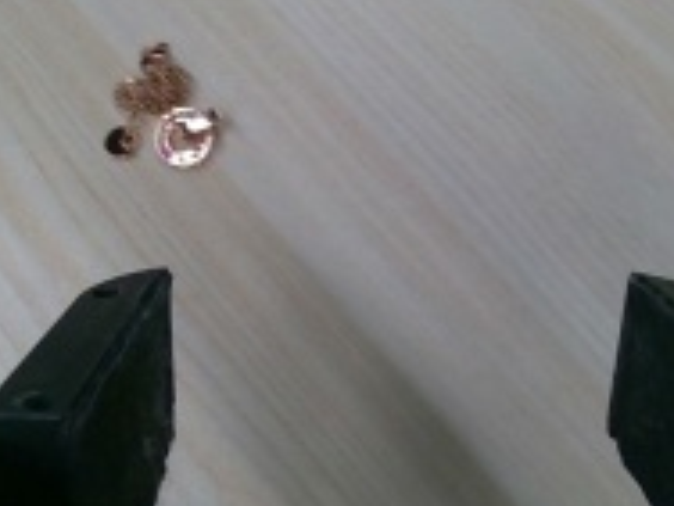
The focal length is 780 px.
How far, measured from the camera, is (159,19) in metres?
0.167

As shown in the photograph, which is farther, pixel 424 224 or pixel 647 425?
pixel 424 224

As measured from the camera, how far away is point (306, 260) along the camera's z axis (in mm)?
157

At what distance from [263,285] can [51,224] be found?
0.150 feet

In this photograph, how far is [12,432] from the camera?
2.59 inches

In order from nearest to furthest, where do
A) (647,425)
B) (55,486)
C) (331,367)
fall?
(55,486), (647,425), (331,367)

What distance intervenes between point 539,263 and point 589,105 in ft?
0.115

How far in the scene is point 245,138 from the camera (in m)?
0.162

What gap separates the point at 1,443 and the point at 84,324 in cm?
1.9

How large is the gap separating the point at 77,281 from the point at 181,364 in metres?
0.027

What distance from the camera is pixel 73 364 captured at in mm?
75

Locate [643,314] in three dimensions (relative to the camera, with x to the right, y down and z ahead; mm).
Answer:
(37, 7, 95)

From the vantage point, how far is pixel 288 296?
0.155 meters

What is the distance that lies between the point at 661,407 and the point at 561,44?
9.7 centimetres

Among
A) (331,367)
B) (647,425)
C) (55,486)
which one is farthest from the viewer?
(331,367)

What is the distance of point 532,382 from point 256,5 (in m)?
0.097

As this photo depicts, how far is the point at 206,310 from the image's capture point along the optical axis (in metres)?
0.155

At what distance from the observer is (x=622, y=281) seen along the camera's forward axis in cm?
15.5

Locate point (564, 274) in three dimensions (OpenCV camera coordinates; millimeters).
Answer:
(45, 4, 156)

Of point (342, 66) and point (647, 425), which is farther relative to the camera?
point (342, 66)

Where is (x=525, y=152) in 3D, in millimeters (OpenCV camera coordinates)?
(38, -20, 161)

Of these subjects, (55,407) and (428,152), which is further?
(428,152)

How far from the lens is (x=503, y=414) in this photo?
0.494 feet
